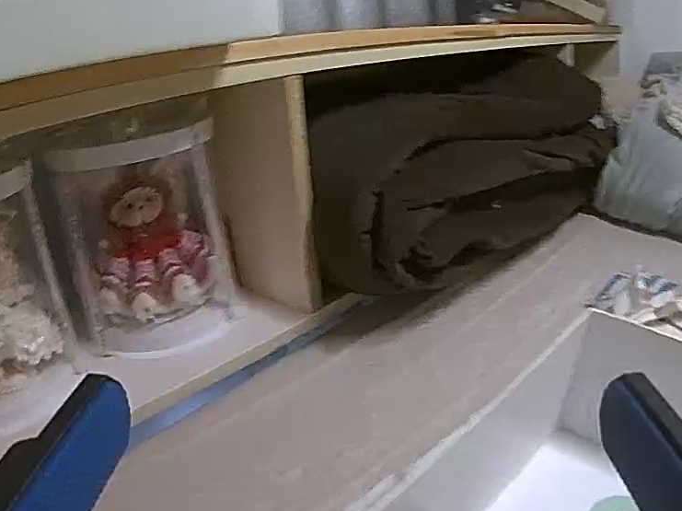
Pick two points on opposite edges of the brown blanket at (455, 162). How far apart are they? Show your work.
Physical size: about 20.4 cm
Edges: (437, 93), (484, 270)
Apparent size = sqrt((484 - 437)^2 + (270 - 93)^2) = 183 px
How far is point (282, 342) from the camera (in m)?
0.56
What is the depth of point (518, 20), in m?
1.15
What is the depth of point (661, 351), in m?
0.35
